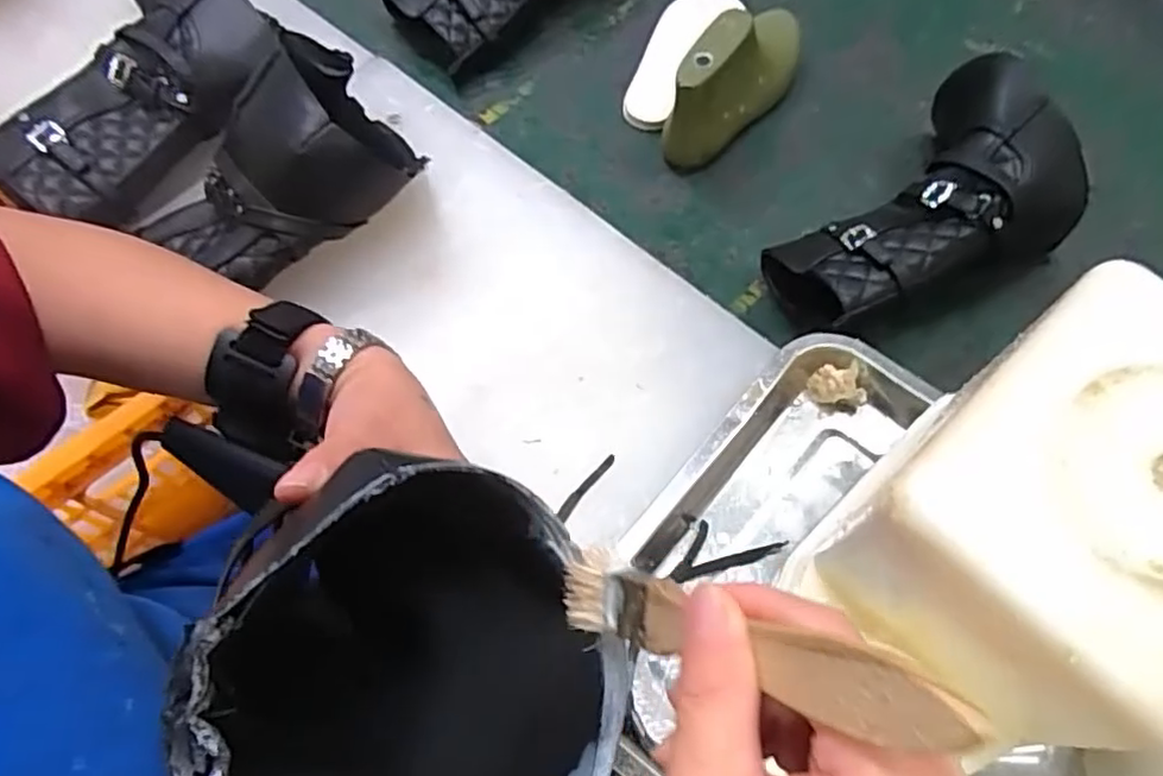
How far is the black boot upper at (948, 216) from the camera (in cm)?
50.1
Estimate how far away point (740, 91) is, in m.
0.546
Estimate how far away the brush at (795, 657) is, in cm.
18.3
